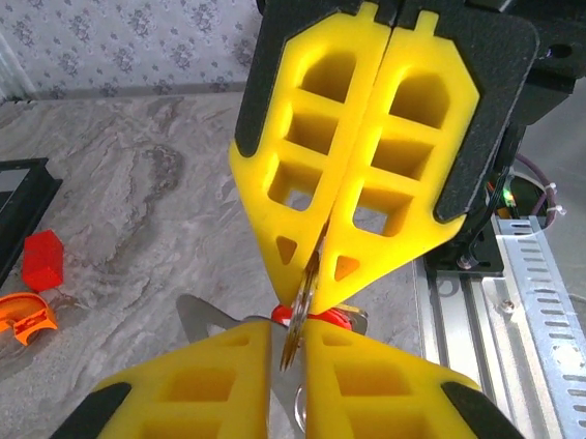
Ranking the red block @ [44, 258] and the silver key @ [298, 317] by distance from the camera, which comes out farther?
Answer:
The red block.
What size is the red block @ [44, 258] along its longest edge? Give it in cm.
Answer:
6.8 cm.
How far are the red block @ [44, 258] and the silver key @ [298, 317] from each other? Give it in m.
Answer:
0.428 m.
